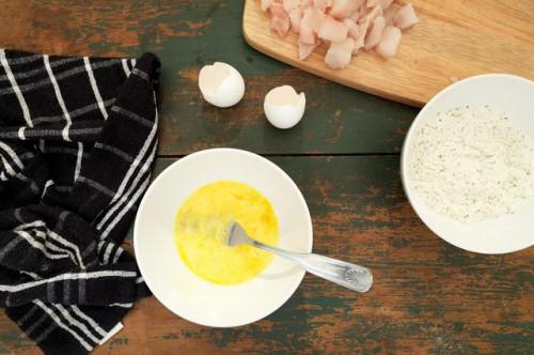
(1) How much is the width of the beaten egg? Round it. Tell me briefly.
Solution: Something like 4 in.
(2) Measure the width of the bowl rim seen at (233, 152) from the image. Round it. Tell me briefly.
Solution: 7 in
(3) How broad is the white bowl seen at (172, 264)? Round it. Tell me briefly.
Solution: I'd put it at 7 in.
